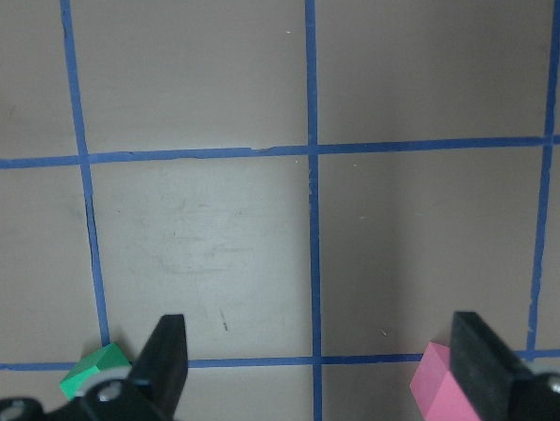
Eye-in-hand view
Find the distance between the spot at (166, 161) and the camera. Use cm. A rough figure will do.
47 centimeters

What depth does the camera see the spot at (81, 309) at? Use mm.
494 millimeters

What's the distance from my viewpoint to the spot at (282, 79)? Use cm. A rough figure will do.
45 centimeters

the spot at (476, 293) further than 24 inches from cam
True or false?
false

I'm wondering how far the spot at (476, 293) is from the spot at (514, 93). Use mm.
215 millimeters

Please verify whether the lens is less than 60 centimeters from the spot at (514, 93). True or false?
true

